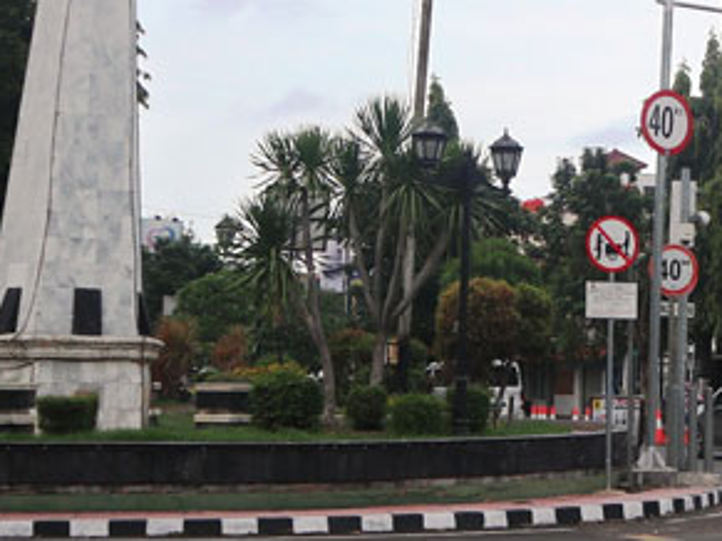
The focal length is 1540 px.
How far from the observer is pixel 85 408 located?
17899mm

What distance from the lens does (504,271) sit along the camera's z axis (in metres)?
54.3

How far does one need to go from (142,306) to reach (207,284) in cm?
3836

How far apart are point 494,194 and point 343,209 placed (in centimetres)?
517

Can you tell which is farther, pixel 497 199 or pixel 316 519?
pixel 497 199

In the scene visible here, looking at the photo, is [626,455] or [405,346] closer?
[626,455]

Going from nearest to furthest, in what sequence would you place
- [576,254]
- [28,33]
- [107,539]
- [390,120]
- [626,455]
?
[107,539], [626,455], [390,120], [28,33], [576,254]

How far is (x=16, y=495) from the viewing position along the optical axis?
14.4 metres

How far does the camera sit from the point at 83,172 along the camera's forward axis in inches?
839

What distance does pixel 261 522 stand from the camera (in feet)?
43.9

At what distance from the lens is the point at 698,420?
2070cm

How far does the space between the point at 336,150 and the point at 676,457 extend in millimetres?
8413

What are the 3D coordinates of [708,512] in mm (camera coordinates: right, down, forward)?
(3574, 2496, 16328)

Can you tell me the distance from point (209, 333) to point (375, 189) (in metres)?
35.1

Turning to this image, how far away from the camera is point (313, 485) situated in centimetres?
1555

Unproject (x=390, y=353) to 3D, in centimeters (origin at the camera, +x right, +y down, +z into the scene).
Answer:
(49, 141, 2630)

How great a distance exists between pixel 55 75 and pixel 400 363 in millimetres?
7416

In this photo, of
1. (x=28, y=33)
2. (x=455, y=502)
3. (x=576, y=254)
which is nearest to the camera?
(x=455, y=502)

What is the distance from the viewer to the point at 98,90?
2147cm

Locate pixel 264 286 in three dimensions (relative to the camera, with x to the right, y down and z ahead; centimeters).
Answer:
(-156, 26, 2472)

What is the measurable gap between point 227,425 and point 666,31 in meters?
8.44

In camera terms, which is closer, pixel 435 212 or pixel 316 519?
pixel 316 519

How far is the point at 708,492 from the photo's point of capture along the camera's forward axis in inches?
677
